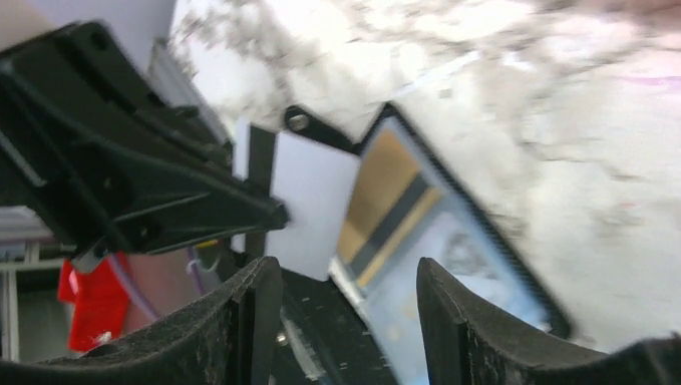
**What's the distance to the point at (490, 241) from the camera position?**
About 19.8 centimetres

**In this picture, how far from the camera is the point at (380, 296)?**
About 25.4 centimetres

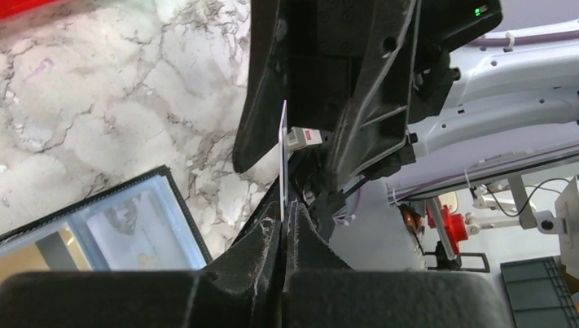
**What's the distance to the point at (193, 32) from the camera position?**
About 37.0 centimetres

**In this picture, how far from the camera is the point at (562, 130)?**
About 64.3 centimetres

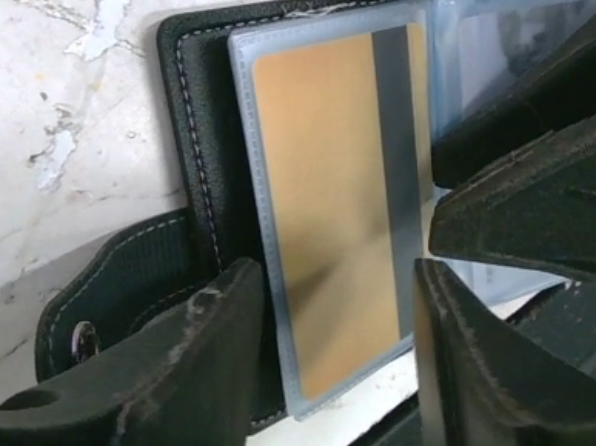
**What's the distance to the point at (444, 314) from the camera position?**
About 10.6 centimetres

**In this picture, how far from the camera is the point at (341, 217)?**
About 16.4 centimetres

